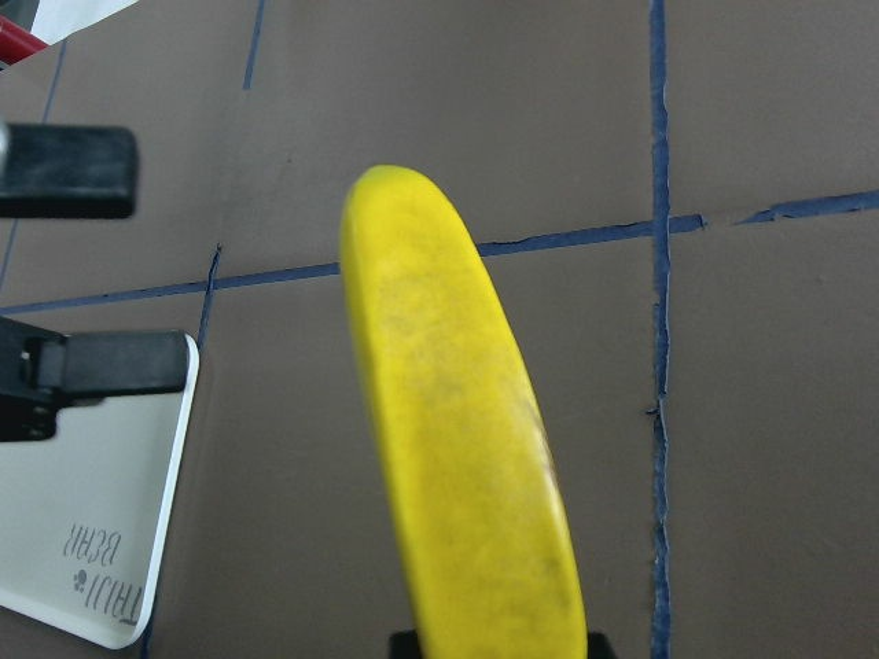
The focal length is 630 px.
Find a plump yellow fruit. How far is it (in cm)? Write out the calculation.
Position in the image: (484, 538)
Edge pixels: (377, 435), (535, 399)
Size in the image = sqrt((535 - 377)**2 + (435 - 399)**2) = 162 px
Physical size ~ 3.2 cm
Distance = focal length * physical size / size in the image = 630 * 3.2 / 162 = 12.4 cm
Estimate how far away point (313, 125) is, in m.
0.570
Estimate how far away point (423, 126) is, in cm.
50.3
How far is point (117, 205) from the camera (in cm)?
22.2
